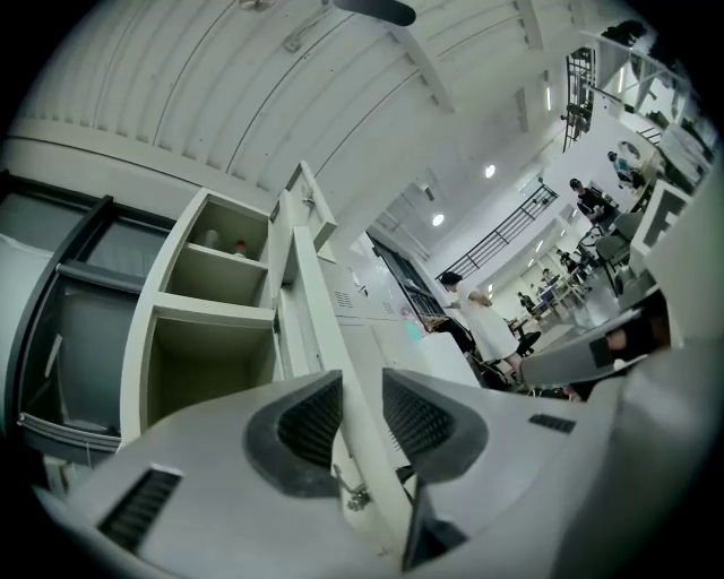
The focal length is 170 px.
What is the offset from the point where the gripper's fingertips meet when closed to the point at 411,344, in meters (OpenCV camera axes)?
(0.203, 0.192, 0.616)

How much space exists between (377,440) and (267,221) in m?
0.724

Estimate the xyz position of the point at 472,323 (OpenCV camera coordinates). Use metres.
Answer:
(1.107, 0.354, 1.557)

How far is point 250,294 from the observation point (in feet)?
1.867

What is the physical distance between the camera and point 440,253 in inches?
255.14

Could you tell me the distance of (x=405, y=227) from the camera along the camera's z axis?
18.022 ft

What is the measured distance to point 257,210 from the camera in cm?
54.7

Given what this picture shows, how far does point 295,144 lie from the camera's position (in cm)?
111.6

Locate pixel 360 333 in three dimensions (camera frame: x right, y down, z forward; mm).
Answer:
(-11, 140, 537)

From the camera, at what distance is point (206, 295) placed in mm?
451

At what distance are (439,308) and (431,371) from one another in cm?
481.5

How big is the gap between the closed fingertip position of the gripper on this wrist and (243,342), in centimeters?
43.1

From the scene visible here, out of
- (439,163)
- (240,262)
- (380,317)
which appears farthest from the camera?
(439,163)

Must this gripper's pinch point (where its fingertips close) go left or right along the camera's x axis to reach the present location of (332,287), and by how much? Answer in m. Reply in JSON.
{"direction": "left", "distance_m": 0.118}

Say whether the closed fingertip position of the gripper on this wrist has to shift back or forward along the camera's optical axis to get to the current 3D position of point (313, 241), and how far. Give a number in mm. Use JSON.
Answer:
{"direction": "forward", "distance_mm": 166}

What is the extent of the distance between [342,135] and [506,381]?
327.6cm

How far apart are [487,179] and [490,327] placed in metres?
6.212

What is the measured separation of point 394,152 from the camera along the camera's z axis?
4.680 feet

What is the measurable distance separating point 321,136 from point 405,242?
5.198m

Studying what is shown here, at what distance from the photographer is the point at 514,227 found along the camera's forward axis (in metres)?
4.727

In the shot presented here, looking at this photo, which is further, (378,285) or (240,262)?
(378,285)

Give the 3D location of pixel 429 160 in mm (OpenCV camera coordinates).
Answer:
(666, -1317, 1430)

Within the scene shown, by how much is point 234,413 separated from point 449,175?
19.880ft

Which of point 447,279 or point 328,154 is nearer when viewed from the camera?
point 328,154

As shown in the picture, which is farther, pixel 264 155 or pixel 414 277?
pixel 414 277

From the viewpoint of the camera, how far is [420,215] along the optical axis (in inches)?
207.32

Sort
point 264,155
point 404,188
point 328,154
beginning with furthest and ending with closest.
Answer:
point 404,188, point 328,154, point 264,155
